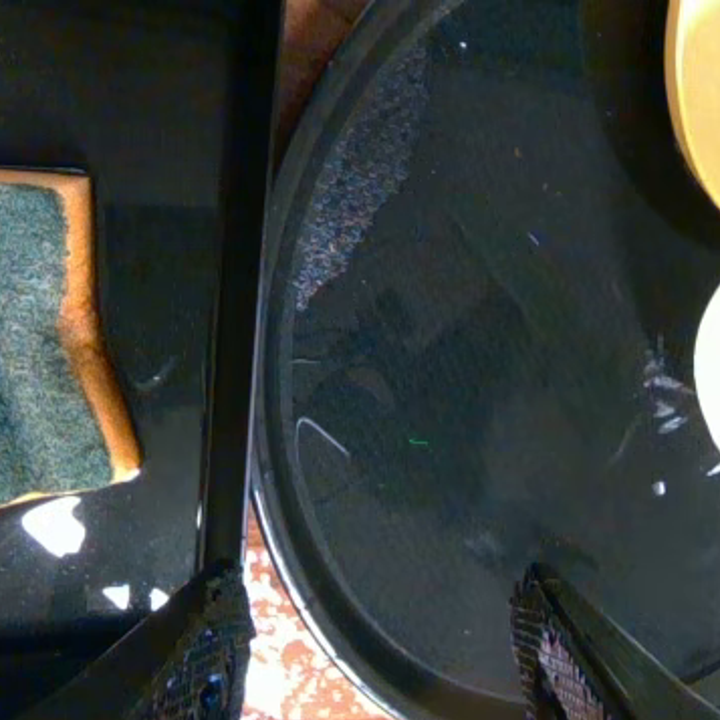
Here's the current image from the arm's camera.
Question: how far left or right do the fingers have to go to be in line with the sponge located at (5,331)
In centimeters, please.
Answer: I'd say 10.0 centimeters left.

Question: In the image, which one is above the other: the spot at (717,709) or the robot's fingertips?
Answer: In the image, the robot's fingertips are above the spot at (717,709).

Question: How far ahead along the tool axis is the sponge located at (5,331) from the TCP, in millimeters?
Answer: 89 millimeters.

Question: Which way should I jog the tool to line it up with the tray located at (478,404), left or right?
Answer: Right, as far as I can tell.

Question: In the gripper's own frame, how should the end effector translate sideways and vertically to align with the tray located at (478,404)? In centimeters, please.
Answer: It's 3.8 centimeters right and 5.3 centimeters down in the gripper's frame.

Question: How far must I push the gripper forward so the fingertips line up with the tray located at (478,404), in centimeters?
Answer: The tray located at (478,404): 15.0 centimeters.

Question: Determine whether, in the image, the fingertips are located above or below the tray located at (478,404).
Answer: In the image, the fingertips are below the tray located at (478,404).

